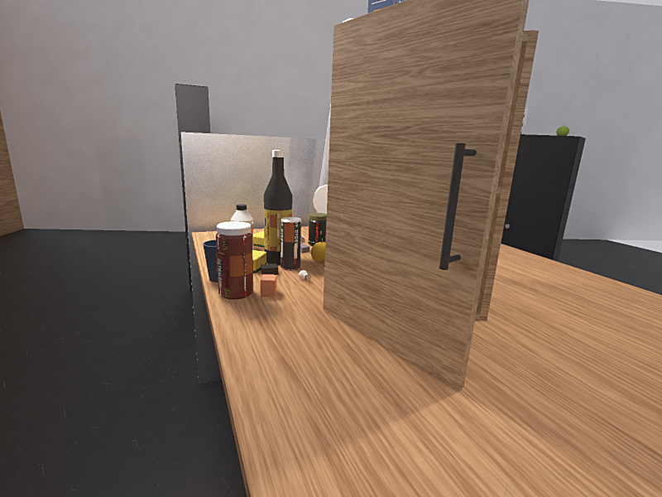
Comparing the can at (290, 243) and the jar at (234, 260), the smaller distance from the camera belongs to the jar.
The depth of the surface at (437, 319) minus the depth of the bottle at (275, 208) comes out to -42.7 cm.
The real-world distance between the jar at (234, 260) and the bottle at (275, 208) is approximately 24.8 cm.
